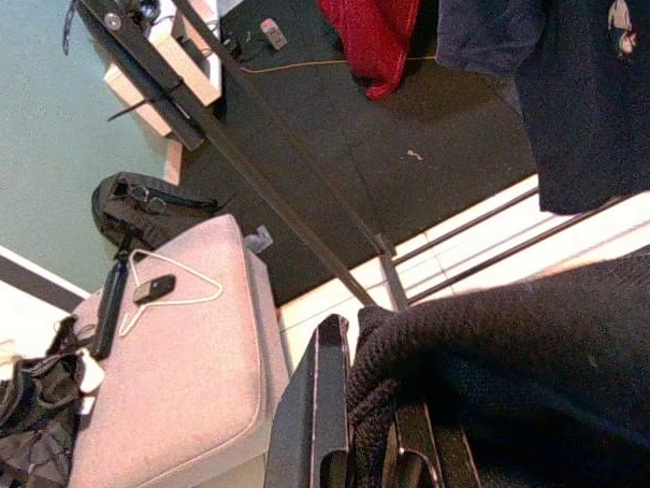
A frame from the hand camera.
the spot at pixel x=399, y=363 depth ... 2.8 in.
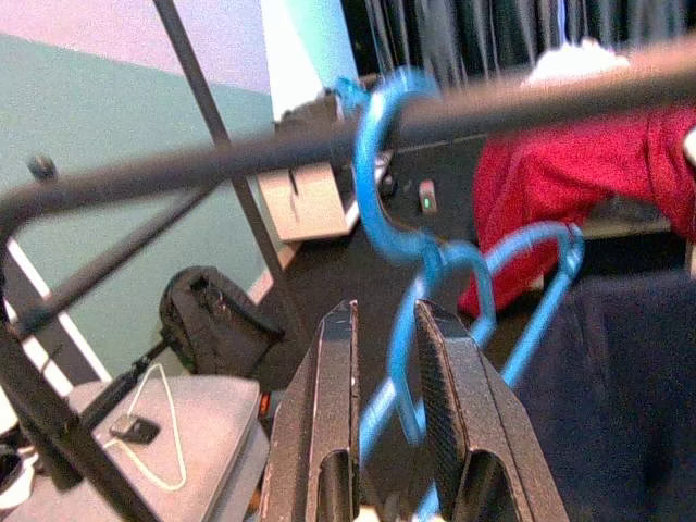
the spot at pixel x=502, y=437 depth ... 2.7 in.
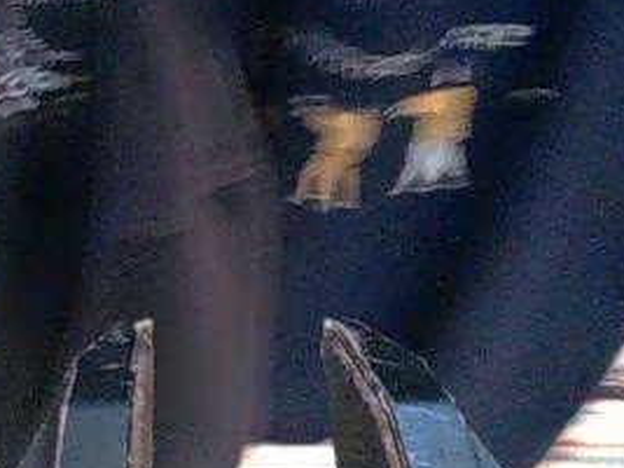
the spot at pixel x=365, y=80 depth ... 16.7 in.
